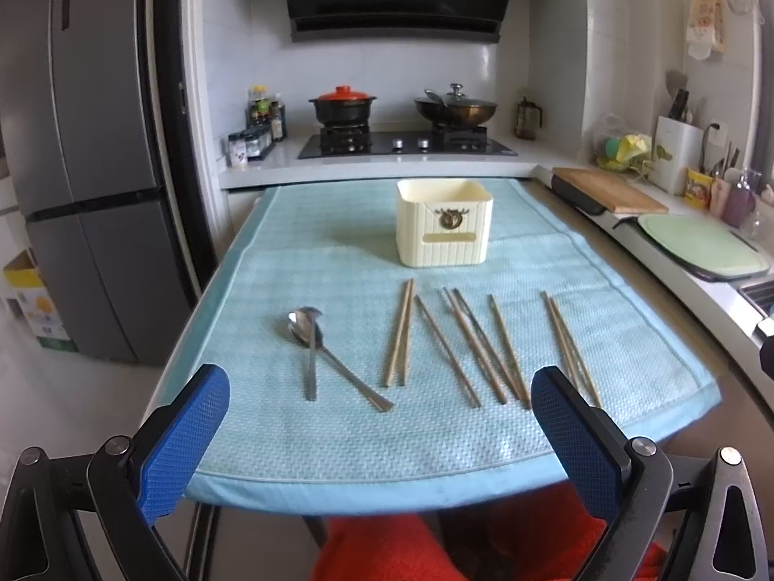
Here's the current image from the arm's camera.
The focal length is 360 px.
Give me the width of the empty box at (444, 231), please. Probably around 0.170 m.
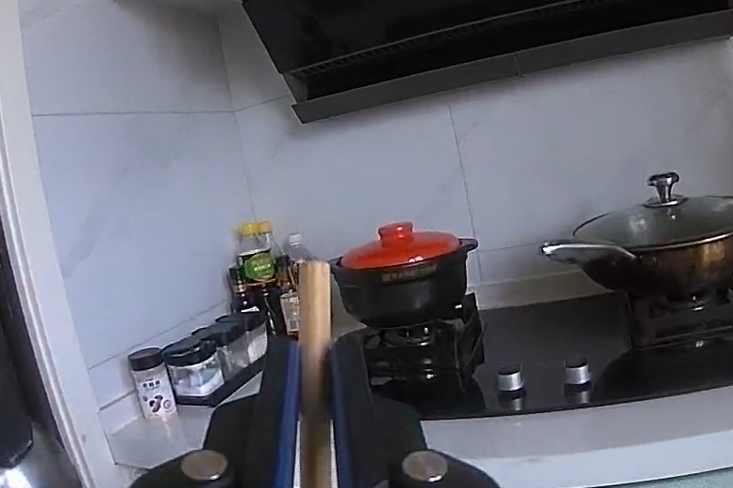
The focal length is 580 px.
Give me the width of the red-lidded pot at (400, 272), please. Probably around 0.209 m.
